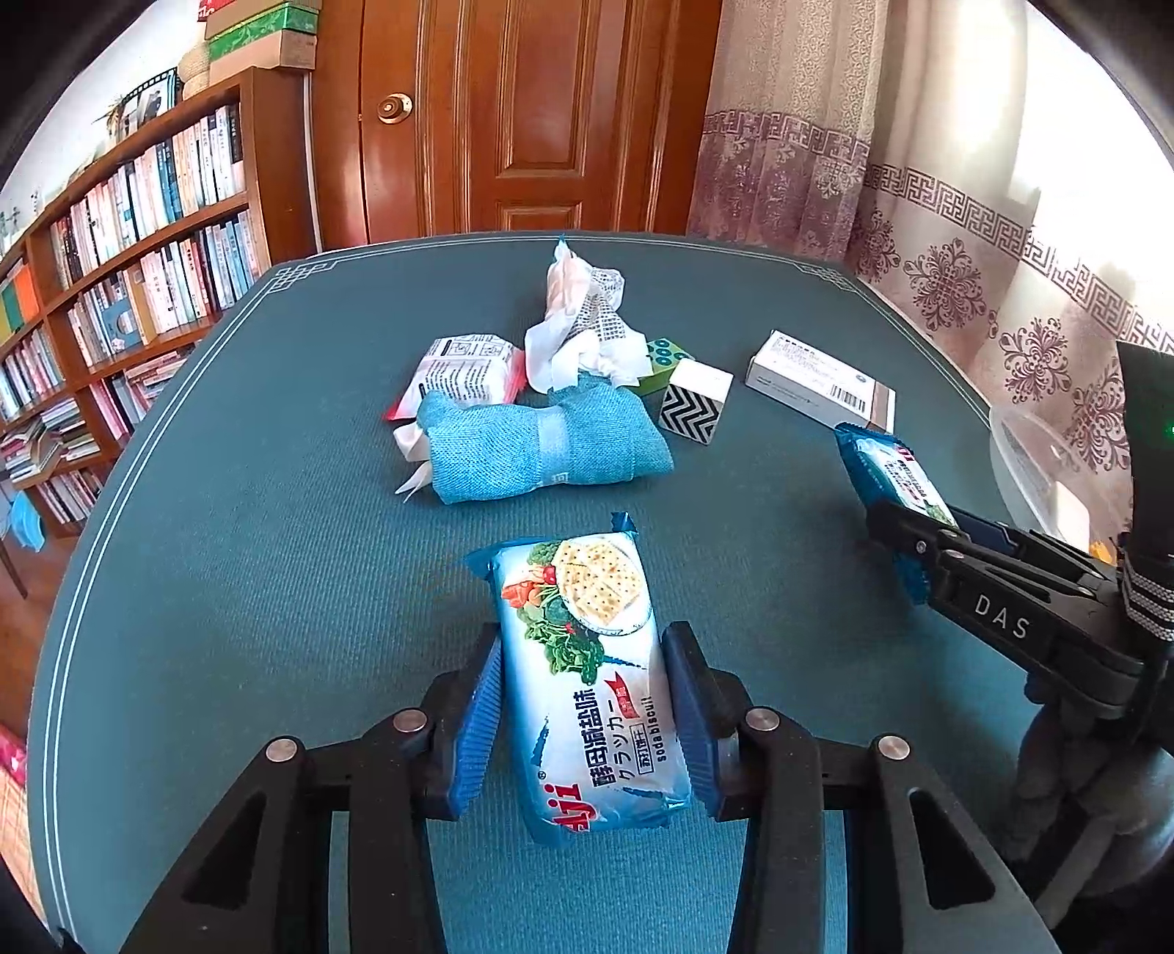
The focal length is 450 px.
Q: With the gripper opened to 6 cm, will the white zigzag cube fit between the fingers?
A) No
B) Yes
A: B
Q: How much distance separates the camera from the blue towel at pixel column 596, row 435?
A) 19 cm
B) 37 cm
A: A
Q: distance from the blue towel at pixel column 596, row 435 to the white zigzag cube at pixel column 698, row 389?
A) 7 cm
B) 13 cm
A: A
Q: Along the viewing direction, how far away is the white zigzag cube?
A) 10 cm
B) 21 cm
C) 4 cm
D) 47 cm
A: B
